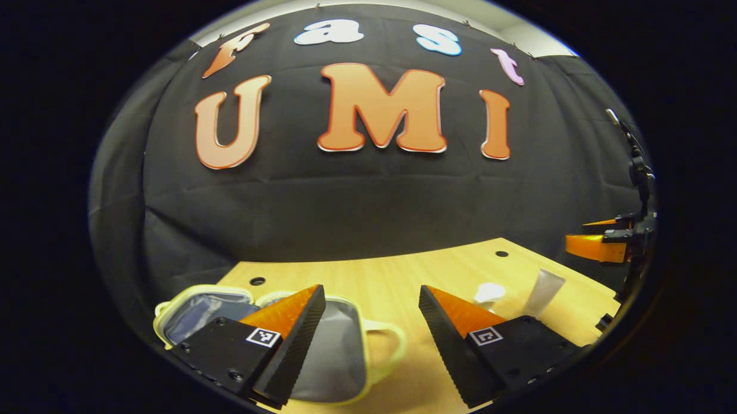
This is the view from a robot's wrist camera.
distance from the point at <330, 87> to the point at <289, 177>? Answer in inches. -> My estimate is 13.0 in.
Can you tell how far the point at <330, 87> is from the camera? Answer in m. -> Approximately 0.445 m.
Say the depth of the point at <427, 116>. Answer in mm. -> Maybe 508 mm.
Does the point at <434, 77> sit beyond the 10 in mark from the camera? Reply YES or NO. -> YES
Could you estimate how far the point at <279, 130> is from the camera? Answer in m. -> Approximately 0.470 m.
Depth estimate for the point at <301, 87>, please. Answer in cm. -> It's roughly 42.2 cm from the lens.
